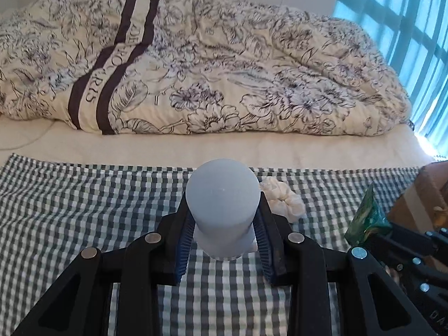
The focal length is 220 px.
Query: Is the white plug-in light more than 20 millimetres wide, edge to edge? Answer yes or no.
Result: Yes.
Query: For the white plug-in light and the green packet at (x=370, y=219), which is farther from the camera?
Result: The green packet.
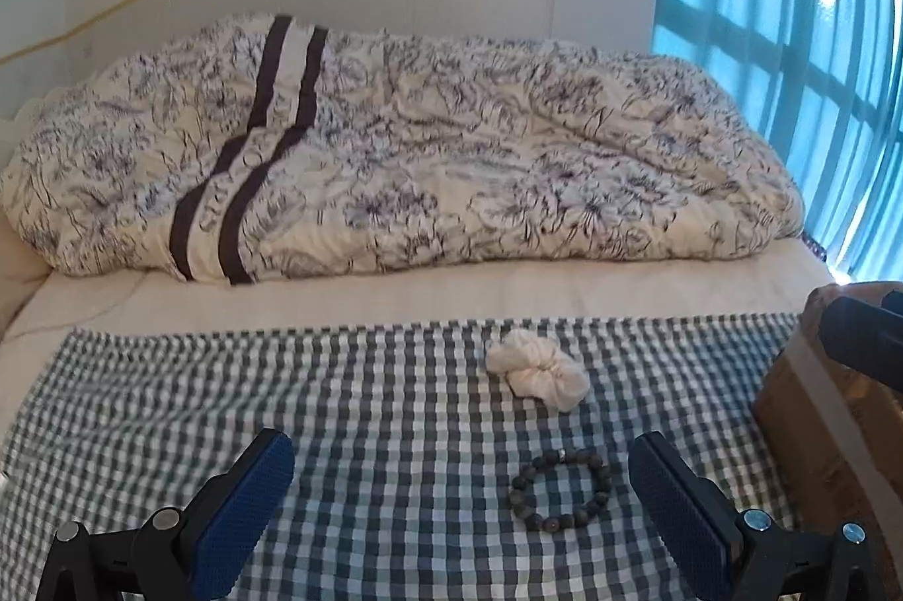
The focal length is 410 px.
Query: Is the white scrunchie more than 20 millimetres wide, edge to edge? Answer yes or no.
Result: Yes.
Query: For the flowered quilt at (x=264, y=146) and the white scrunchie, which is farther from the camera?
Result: The flowered quilt.
